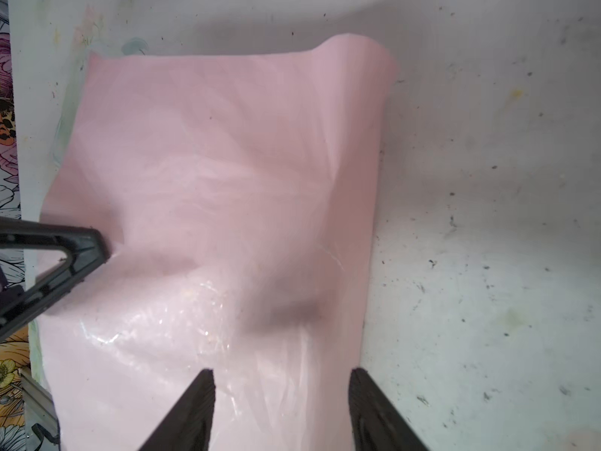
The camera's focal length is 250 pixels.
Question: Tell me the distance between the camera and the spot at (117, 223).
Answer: about 4.7 inches

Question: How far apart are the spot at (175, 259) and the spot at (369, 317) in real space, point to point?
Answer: about 5.3 inches

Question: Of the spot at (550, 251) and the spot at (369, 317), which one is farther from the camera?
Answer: the spot at (369, 317)

